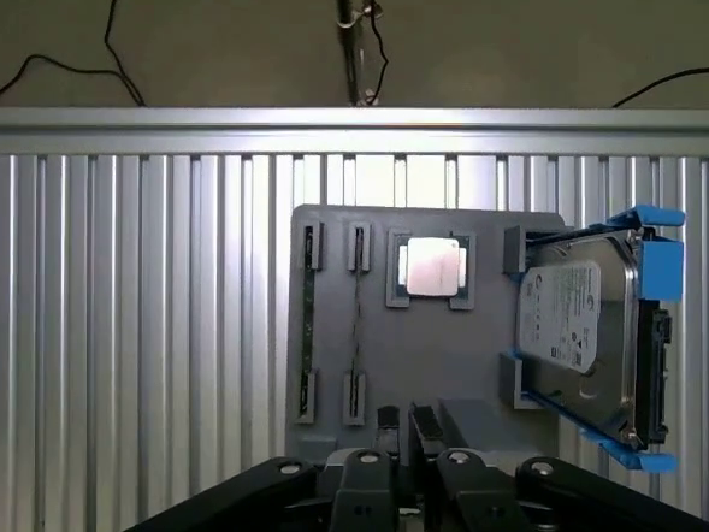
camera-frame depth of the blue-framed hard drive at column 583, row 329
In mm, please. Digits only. 248
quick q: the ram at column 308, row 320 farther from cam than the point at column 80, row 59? No.
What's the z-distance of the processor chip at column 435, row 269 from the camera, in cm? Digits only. 34.4
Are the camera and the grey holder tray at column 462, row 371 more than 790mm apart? No.
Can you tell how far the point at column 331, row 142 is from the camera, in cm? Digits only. 37.1
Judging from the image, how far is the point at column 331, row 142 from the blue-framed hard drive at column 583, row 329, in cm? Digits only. 22.6
